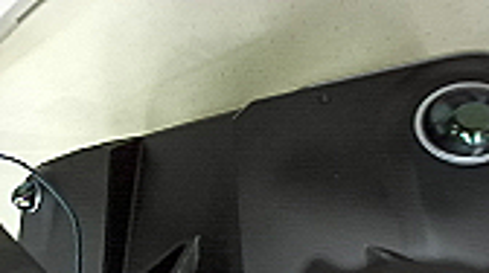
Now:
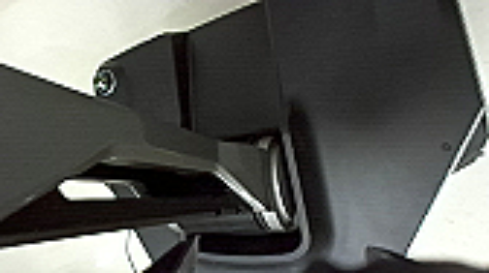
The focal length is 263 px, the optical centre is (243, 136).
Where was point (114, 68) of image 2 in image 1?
[45, 177]
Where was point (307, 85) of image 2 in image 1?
out of view
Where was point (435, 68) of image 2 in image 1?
out of view
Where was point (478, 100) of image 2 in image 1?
out of view
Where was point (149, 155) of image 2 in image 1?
out of view
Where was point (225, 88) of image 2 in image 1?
[174, 234]
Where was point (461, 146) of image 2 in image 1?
out of view
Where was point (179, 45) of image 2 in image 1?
[122, 159]
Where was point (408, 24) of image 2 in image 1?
out of view
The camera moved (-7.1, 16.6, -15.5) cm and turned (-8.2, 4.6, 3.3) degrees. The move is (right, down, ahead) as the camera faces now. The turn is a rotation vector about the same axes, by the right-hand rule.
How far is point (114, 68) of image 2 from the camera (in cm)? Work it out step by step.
Same point in image 1: (45, 177)
Lens distortion: small
With the camera's turn undone = (45, 177) rotated by (8.2, -4.6, -3.3) degrees = (15, 153)
Shift in x = 15 - 114 = -99 px
Pixels from centre = 15 - 243 = -228 px
Depth = (focal length × move right - pixels from centre × move ahead) / shift = (263 × (-7.1) - (-228) × (-15.5)) / (-99) = (-1867.3 - 3534) / (-99) = -5401.3 / (-99) = 54.6 cm
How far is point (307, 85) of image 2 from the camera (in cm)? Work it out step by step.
Same point in image 1: out of view, so can't triangulate
Depth by eye ≈ 37.6 cm
